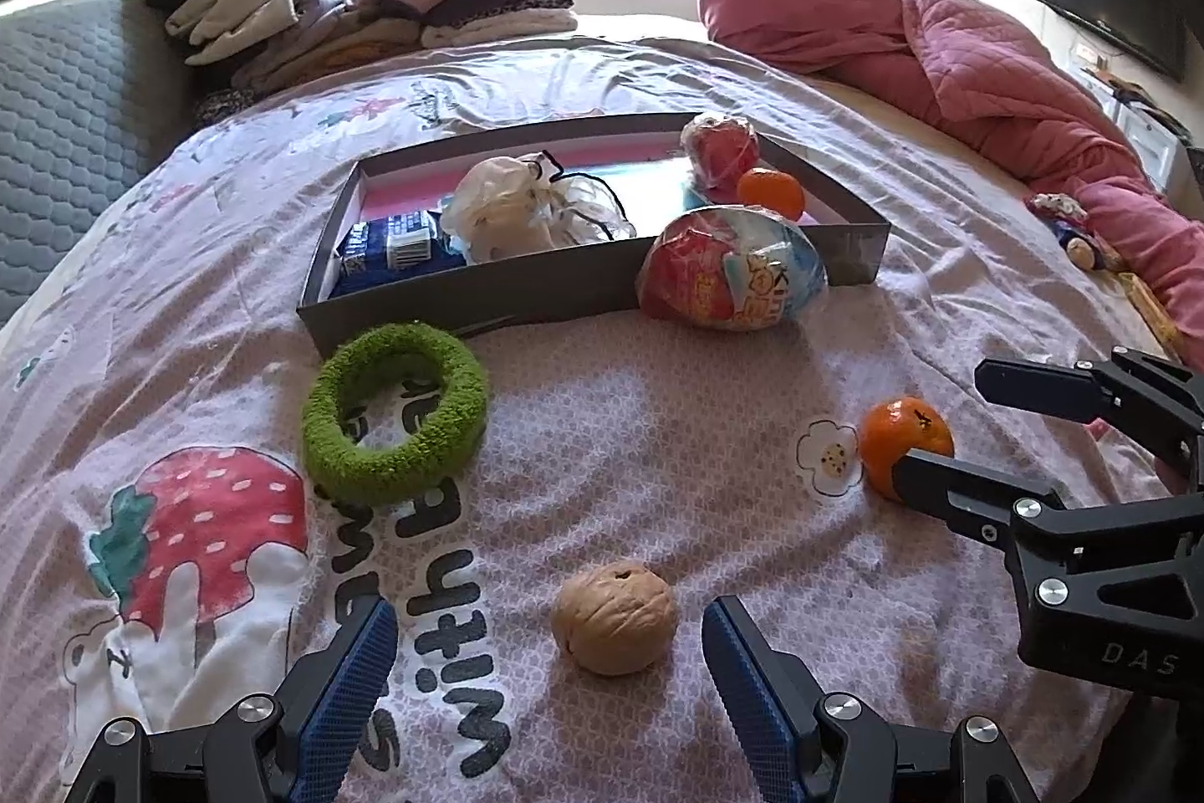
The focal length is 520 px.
What's the distance from my viewpoint to the blue carton? (in cm) No need to be exact. Say it as you would aloud.
twenty-three centimetres
What's the walnut's width? (in cm) No need to be exact. Say it as you would aloud.
three centimetres
Estimate the distance between the camera and the walnut. (in cm) No need to be exact. Say it as you would aloud.
twelve centimetres
Between the grey box and the large wrapped toy egg, which is at greater depth?
the grey box
